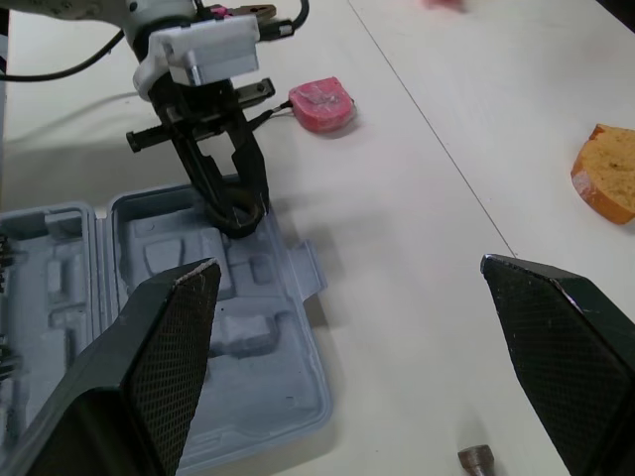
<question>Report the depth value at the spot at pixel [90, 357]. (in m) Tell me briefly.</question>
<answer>I'd say 0.060 metres.</answer>
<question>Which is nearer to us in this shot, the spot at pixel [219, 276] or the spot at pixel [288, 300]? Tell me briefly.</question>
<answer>The spot at pixel [219, 276].</answer>
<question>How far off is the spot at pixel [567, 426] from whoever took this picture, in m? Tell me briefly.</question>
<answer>Looks like 0.070 metres.</answer>
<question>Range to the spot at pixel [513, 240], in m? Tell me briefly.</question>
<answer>Approximately 0.346 metres.</answer>
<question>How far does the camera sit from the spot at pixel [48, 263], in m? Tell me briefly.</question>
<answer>Its depth is about 0.276 metres.</answer>
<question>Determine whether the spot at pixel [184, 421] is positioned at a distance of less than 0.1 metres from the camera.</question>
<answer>yes</answer>
